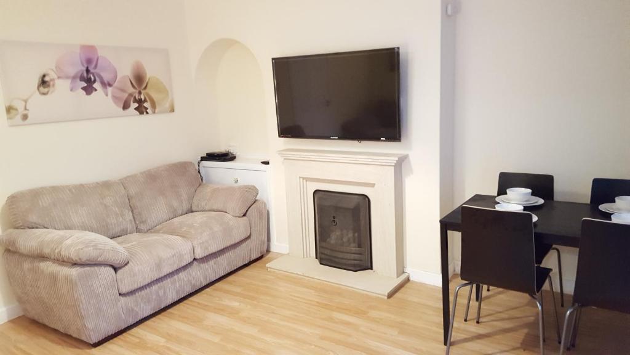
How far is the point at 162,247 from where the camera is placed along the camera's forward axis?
3320mm

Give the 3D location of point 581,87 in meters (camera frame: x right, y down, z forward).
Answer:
(1.78, -0.60, 3.05)

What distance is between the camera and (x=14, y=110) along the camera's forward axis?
3348 mm

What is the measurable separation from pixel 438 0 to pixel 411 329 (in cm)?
220

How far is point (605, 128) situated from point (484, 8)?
1158 millimetres

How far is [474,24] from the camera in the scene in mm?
3346

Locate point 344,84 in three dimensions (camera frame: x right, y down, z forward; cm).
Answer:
(23, -72, 355)

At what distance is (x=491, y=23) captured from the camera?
129 inches

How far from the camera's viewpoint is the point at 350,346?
2805 millimetres

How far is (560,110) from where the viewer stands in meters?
3.14

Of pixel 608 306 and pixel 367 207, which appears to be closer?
pixel 608 306

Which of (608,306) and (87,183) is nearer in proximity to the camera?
(608,306)

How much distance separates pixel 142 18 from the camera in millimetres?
4164

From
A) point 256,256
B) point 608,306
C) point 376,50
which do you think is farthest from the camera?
point 256,256

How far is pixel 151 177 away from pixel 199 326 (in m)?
1.50

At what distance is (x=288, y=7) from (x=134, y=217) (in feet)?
7.13

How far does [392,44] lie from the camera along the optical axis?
3.38m

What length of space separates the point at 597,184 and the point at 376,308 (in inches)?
63.9

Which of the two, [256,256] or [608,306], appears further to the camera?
[256,256]

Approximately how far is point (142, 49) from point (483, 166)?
3.13 meters

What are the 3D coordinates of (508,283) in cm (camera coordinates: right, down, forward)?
(101, 55, 238)

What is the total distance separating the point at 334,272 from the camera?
12.4 ft

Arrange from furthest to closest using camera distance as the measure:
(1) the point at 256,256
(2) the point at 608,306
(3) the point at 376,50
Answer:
(1) the point at 256,256, (3) the point at 376,50, (2) the point at 608,306
